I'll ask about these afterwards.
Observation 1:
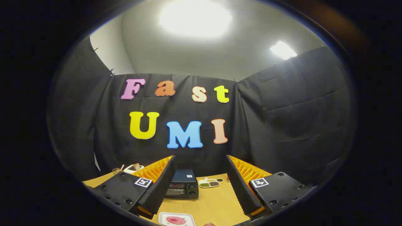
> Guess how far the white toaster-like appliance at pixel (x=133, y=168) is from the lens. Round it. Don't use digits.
forty-seven centimetres
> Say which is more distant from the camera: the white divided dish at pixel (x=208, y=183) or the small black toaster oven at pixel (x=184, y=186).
the white divided dish
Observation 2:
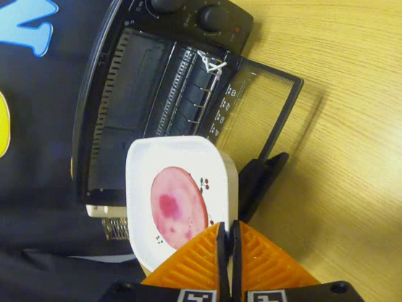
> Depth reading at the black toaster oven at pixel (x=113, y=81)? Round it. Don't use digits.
twenty-four centimetres
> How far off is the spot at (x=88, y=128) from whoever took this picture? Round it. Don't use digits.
twenty-five centimetres
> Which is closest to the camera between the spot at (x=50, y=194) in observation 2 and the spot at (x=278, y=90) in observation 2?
the spot at (x=278, y=90) in observation 2
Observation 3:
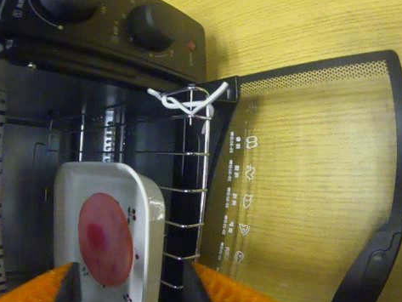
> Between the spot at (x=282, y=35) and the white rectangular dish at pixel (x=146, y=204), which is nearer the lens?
the white rectangular dish at pixel (x=146, y=204)
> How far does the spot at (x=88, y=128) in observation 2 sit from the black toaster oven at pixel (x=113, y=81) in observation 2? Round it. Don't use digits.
seven centimetres
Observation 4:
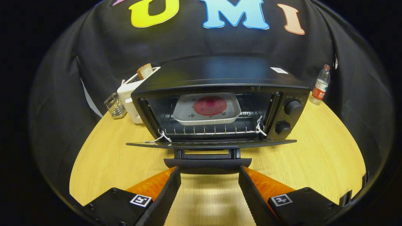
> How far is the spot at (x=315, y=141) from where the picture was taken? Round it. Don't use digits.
twenty-one centimetres
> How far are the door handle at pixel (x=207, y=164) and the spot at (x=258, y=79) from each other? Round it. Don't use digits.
fifteen centimetres
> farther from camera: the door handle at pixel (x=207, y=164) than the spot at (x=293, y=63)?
no
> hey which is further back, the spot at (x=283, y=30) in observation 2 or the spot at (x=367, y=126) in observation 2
the spot at (x=283, y=30) in observation 2
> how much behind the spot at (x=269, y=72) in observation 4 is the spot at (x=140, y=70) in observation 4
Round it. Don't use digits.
fourteen centimetres
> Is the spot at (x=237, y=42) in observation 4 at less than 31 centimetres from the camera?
no
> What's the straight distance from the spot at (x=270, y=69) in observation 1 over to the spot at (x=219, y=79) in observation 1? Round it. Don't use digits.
sixty-nine centimetres
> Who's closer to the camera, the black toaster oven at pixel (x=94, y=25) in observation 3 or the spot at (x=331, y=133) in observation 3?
the black toaster oven at pixel (x=94, y=25) in observation 3
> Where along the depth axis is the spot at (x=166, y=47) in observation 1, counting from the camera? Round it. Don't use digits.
one hundred twenty-one centimetres
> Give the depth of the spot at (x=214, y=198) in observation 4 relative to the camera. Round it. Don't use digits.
seventeen centimetres
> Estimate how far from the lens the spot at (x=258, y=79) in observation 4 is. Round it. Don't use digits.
sixteen centimetres
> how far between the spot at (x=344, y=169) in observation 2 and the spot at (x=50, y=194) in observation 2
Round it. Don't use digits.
eighty-seven centimetres
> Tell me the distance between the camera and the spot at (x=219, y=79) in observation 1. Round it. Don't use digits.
one hundred twenty-five centimetres
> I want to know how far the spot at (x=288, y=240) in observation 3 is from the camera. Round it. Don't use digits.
sixteen centimetres
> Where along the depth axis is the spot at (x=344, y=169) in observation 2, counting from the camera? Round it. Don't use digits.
eighteen centimetres
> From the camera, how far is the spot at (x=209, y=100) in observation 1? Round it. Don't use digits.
one hundred ten centimetres
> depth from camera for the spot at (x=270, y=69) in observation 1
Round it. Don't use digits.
seventy-seven centimetres
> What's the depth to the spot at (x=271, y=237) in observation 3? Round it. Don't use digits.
seventeen centimetres
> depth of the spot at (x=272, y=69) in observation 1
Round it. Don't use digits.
seventy-four centimetres
